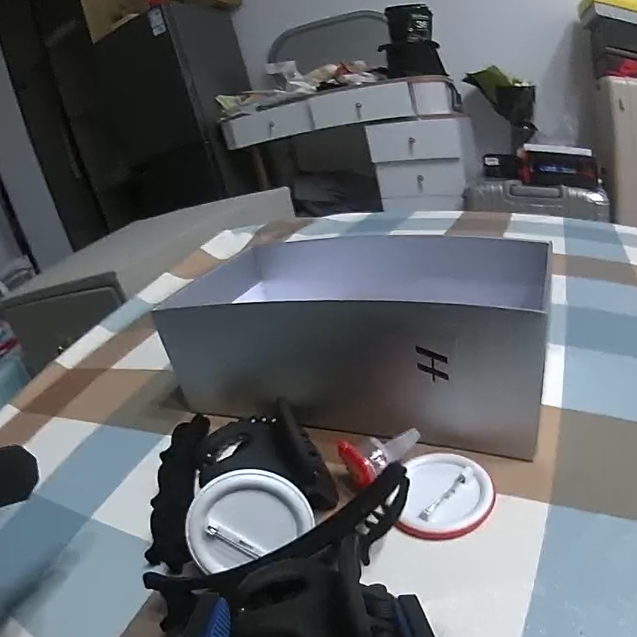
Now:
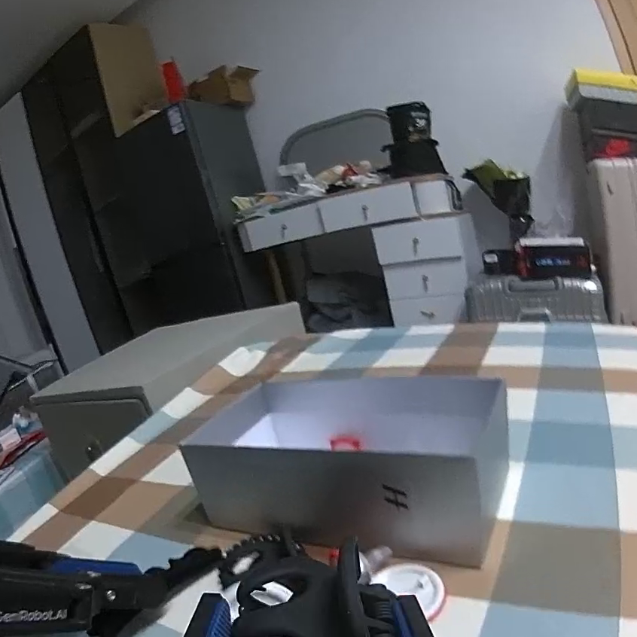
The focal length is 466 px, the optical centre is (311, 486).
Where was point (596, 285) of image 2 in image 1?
[603, 198]
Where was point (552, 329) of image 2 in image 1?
[571, 223]
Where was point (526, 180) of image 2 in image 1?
[532, 89]
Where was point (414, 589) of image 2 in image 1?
[455, 484]
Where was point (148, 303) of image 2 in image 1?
[127, 207]
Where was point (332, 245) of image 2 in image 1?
[322, 144]
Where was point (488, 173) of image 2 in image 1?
[491, 79]
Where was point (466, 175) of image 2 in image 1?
[467, 79]
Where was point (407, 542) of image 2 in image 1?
[443, 426]
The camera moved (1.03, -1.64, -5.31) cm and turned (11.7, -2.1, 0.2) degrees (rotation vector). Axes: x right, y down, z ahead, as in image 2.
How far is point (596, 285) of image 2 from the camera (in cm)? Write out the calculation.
Same point in image 1: (603, 198)
Lens distortion: too large to triangulate
Estimated depth ≈ 113.7 cm
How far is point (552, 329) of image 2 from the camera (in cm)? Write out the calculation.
Same point in image 1: (571, 223)
Lens distortion: too large to triangulate
Estimated depth ≈ 50.1 cm
